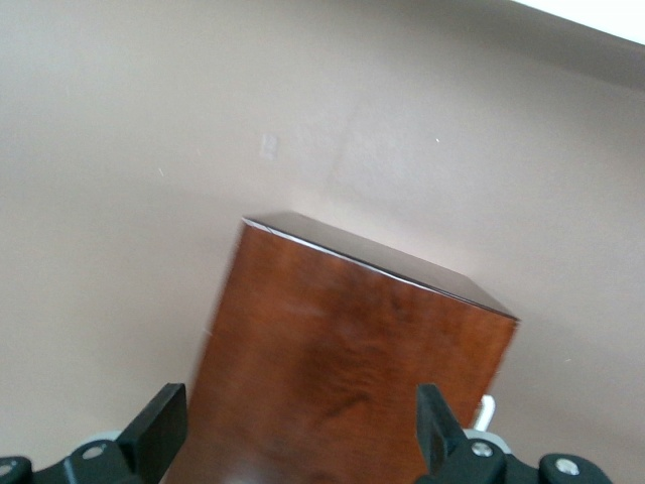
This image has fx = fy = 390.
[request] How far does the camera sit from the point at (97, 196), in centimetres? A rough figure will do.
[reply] 59 centimetres from the camera.
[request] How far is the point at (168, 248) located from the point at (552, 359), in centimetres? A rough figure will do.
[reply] It's about 57 centimetres.
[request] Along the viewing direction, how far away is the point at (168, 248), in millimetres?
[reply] I'd say 583 millimetres.
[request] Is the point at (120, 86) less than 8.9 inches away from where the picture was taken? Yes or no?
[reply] no
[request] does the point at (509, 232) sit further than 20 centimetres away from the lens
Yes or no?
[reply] yes
